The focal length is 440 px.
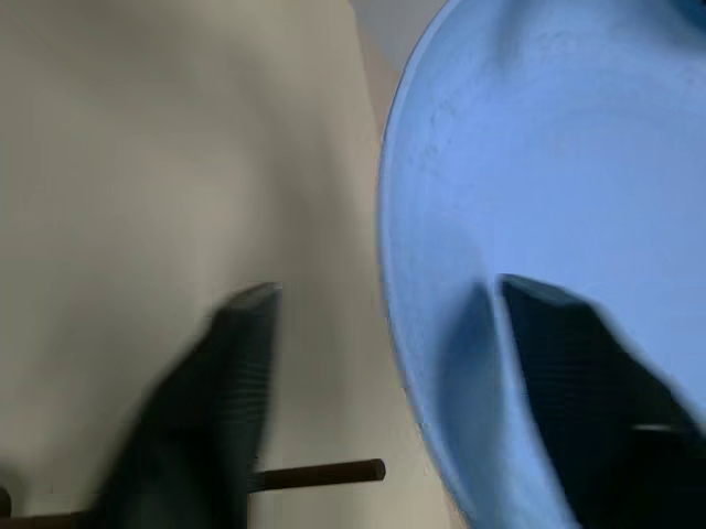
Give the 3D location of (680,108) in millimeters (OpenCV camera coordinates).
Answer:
(114, -53, 147)

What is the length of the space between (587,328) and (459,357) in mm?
31

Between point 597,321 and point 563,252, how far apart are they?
5.7 cm

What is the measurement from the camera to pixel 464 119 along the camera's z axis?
0.12 metres

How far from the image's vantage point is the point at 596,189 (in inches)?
5.34

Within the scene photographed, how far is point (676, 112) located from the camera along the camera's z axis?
148mm

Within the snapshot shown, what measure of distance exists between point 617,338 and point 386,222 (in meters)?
0.04

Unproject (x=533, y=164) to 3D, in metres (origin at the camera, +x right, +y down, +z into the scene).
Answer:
(0.055, -0.029, 0.128)

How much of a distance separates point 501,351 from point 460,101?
0.220 ft

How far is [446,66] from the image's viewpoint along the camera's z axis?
0.359ft

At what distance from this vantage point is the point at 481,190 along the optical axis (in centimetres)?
11.8

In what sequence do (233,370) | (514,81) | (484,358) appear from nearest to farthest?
1. (233,370)
2. (484,358)
3. (514,81)

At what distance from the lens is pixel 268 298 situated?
8.9 cm

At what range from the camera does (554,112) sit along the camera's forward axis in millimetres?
133

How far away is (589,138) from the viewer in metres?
0.14

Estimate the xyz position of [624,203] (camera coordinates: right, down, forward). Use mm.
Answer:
(89, -19, 138)

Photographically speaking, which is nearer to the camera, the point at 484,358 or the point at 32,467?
the point at 484,358

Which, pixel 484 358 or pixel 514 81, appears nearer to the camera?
pixel 484 358

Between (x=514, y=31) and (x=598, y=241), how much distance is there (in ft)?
0.22

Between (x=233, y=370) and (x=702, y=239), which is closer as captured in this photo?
(x=233, y=370)

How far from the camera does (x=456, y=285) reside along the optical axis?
105 mm

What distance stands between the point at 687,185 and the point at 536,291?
0.334ft

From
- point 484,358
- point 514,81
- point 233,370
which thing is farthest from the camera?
point 514,81
